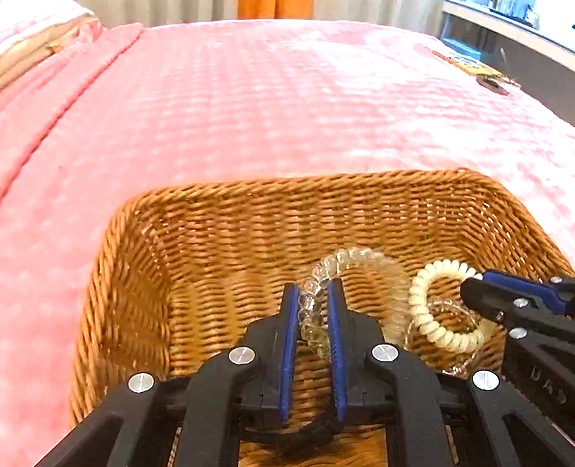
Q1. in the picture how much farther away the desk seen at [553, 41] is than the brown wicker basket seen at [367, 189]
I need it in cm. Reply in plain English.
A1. Along the viewing axis, the desk seen at [553, 41] lies beyond the brown wicker basket seen at [367, 189] by 64.1 cm.

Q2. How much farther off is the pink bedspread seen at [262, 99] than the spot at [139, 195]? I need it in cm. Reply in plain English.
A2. From the viewpoint, the pink bedspread seen at [262, 99] is farther than the spot at [139, 195] by approximately 25.0 cm.

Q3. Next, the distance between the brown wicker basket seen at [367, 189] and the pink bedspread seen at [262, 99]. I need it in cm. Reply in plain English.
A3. The brown wicker basket seen at [367, 189] and the pink bedspread seen at [262, 99] are 29.5 cm apart.

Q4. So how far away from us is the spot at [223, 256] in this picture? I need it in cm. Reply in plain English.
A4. The camera is separated from the spot at [223, 256] by 22.0 cm.

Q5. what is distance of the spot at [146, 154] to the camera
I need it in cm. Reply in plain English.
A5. From the viewpoint of this photo, the spot at [146, 154] is 33.5 cm away.

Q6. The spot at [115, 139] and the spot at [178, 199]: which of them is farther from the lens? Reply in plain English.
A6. Of the spot at [115, 139] and the spot at [178, 199], the one with the larger depth is the spot at [115, 139].

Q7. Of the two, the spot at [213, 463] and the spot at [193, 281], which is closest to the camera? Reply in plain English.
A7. Looking at the spot at [213, 463] and the spot at [193, 281], what sits nearer the lens is the spot at [213, 463].

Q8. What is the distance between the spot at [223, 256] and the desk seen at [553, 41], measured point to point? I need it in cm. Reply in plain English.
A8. Measured point to point, the spot at [223, 256] and the desk seen at [553, 41] are 156.7 cm apart.

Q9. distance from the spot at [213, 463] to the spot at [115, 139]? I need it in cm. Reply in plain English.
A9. The vector from the spot at [213, 463] to the spot at [115, 139] has a length of 40.2 cm.

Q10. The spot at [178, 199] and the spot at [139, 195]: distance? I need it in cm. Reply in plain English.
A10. Straight-line distance, the spot at [178, 199] to the spot at [139, 195]: 2.6 cm.

